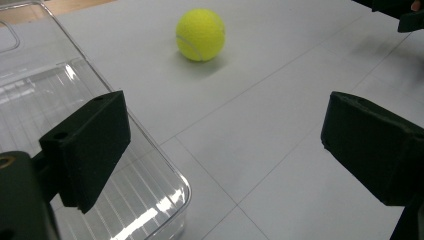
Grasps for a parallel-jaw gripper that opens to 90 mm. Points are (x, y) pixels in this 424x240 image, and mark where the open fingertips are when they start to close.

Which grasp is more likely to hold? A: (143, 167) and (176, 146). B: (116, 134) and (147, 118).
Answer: A

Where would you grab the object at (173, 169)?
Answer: [[154, 171], [180, 167]]

